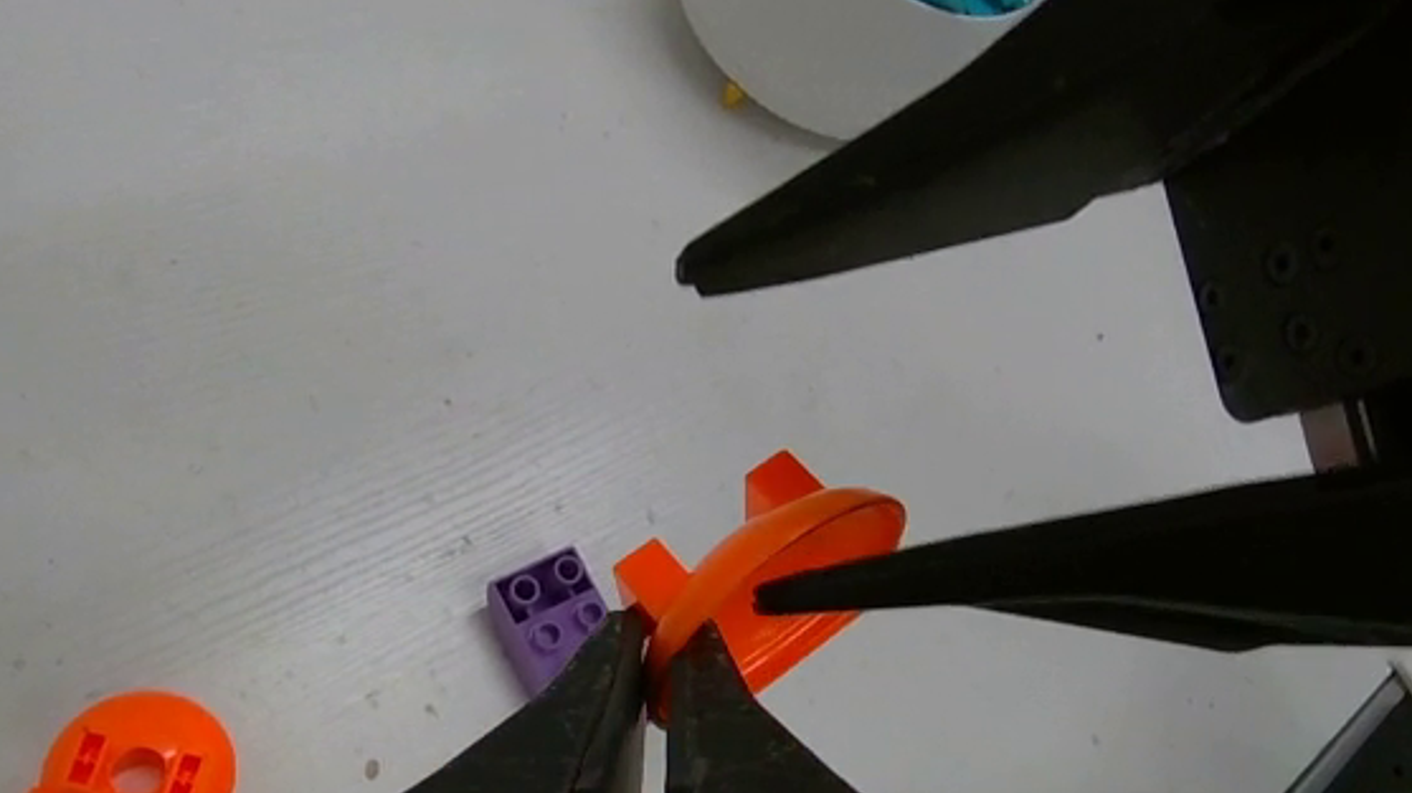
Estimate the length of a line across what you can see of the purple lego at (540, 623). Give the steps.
Real span ≈ 3.3 cm
Edges: (503, 642), (598, 595)
Apparent span = √((598 - 503)² + (642 - 595)²) = 106 px
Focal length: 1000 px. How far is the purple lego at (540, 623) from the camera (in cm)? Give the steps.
Distance = focal length · real span / apparent span = 1000 · 3.3 / 106 = 31.1 cm
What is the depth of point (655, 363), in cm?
38.4
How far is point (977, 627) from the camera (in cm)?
40.3
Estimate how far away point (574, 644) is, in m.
0.312
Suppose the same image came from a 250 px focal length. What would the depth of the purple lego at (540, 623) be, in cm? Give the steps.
Distance = focal length · real span / apparent span = 250 · 3.3 / 106 = 7.8 cm
